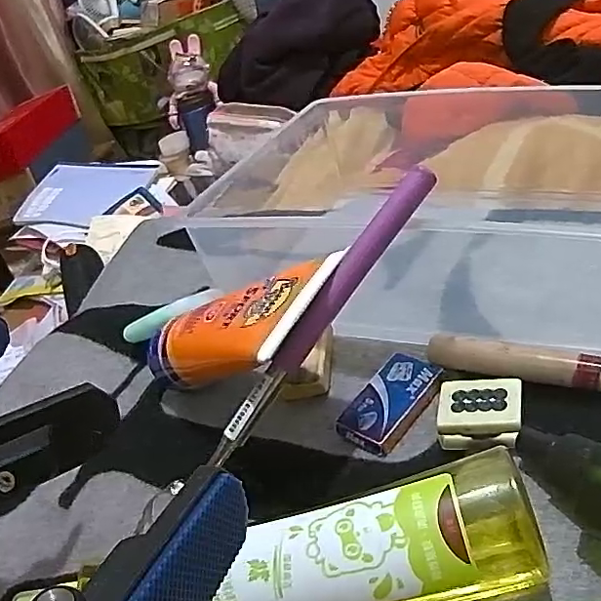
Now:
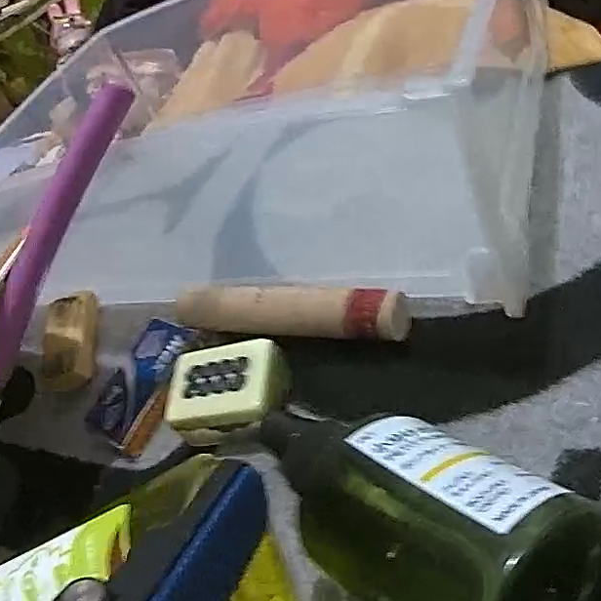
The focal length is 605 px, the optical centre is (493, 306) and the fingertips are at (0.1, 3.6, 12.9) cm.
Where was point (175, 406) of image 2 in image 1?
[443, 416]
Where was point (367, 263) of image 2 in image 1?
[576, 339]
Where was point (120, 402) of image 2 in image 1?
[374, 410]
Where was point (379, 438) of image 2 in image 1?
out of view
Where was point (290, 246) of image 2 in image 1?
[506, 317]
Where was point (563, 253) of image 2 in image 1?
out of view
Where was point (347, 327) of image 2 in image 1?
[576, 379]
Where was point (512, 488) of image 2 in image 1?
out of view
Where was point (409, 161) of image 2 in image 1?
out of view
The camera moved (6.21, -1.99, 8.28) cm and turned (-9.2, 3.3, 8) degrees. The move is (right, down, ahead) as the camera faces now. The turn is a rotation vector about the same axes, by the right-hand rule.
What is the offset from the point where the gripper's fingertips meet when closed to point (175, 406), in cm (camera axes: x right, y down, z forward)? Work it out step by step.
In image 1: (443, 416)
Lens distortion: too large to triangulate
Depth by eye ≈ 15.6 cm
Right of the camera ≈ -9.2 cm
Down from the camera ≈ 2.9 cm
Offset = (right, down, depth) − fingertips = (-9.2, 2.9, 15.6) − (0.1, 3.6, 12.9) = (-9.3, -0.7, 2.7) cm
Is that point where the fingertips would close? no
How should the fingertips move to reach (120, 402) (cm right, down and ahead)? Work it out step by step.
In image 1: (374, 410)
Lens distortion: too large to triangulate
Depth by eye ≈ 17.2 cm
Right of the camera ≈ -12.4 cm
Down from the camera ≈ 3.2 cm
Offset = (right, down, depth) − fingertips = (-12.4, 3.2, 17.2) − (0.1, 3.6, 12.9) = (-12.5, -0.4, 4.3) cm
Is that point where the fingertips would close? no
